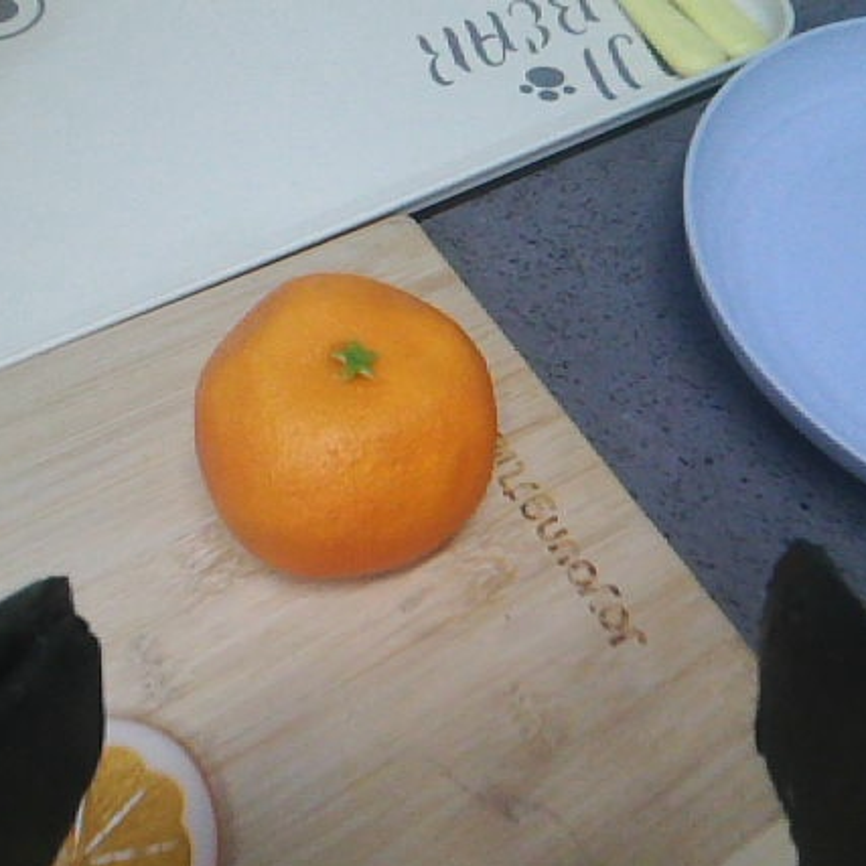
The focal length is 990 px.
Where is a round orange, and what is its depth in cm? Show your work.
Location: (347, 424)
Opposite edges: (345, 274), (345, 576)
Apparent span = 576 − 274 = 302 px
True span ≈ 7.2 cm
Depth = focal length × true span / apparent span = 990 × 7.2 / 302 = 23.6 cm
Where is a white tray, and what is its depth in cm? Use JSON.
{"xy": [78, 163], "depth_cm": 33.9}
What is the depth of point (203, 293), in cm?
29.8
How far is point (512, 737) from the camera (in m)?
0.235
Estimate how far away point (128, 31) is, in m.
0.377
